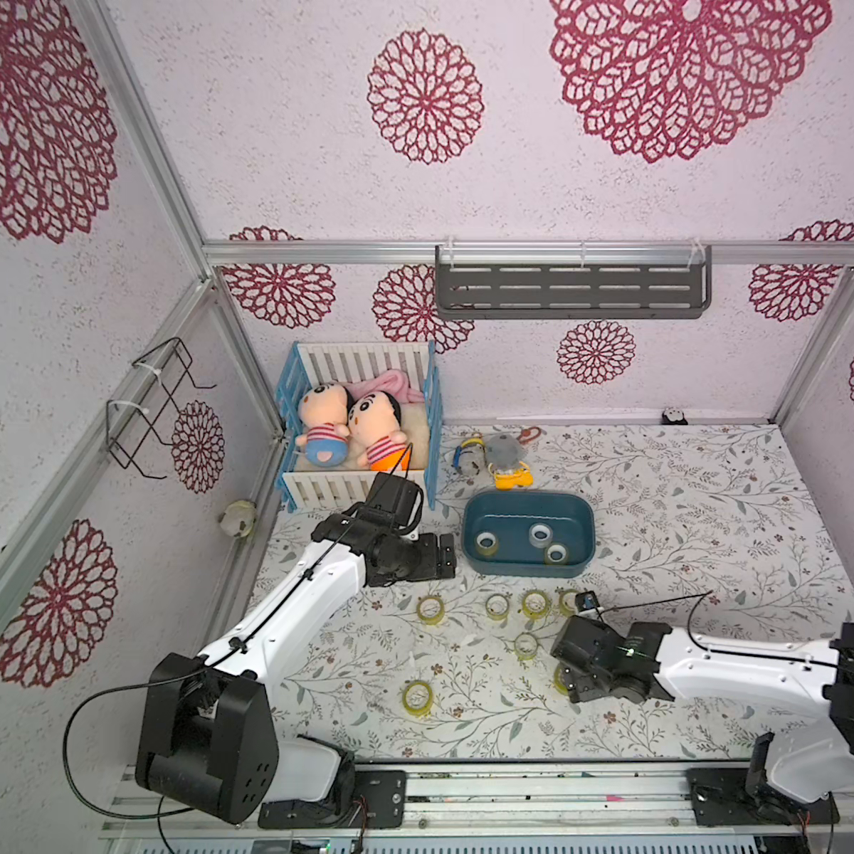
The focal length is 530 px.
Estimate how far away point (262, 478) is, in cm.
120.6
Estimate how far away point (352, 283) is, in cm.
101.5
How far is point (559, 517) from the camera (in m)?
1.070
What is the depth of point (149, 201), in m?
0.842
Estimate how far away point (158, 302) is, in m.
0.859
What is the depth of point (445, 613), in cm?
94.4
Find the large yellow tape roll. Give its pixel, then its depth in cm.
(430, 610), 94.7 cm
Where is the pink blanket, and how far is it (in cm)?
(396, 382), 112.6 cm
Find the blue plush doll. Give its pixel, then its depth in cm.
(324, 408), 107.4 cm
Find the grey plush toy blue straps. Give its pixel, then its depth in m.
(470, 456), 1.112 m
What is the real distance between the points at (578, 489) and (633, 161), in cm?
60.1
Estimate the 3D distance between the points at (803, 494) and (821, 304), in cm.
38.8
